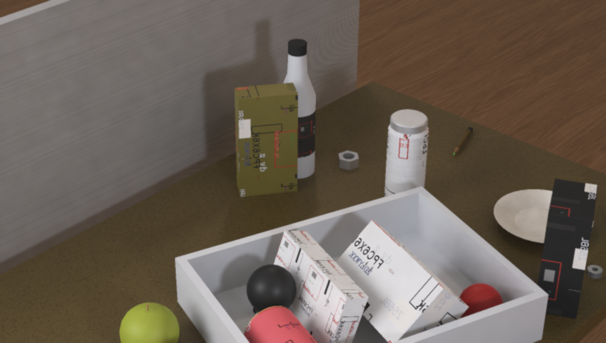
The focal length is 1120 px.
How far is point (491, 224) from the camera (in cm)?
174.0
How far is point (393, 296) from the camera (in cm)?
145.2
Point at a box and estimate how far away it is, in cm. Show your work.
Location: (567, 245)
Edges: (554, 314), (576, 182)
Apparent span = √((576 - 554)² + (314 - 182)²) = 134 px
Physical span ≈ 18.5 cm
Distance = focal length × physical span / apparent span = 1120 × 18.5 / 134 = 154.6 cm
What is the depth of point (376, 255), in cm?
150.3
